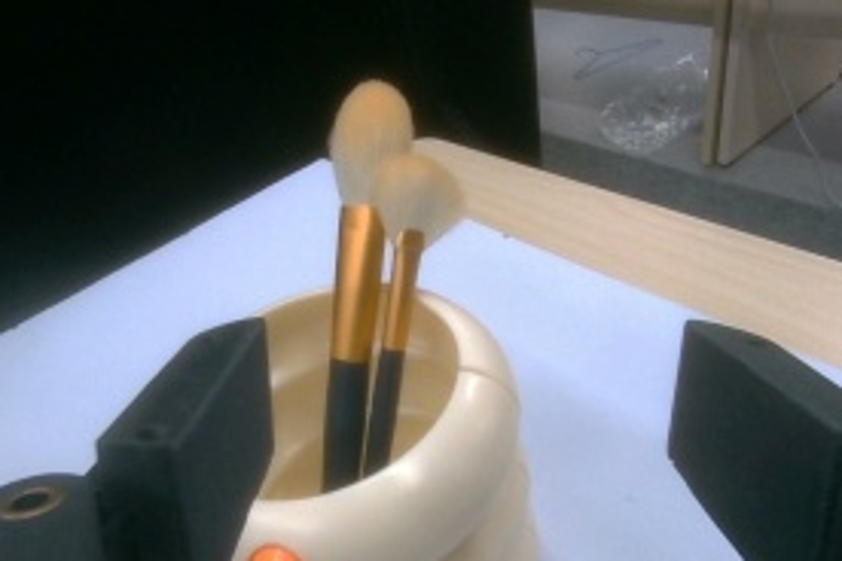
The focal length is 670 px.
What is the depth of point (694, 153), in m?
1.639
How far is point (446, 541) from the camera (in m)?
0.154
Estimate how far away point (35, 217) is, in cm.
68.0
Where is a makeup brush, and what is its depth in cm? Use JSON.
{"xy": [373, 117], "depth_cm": 18.3}
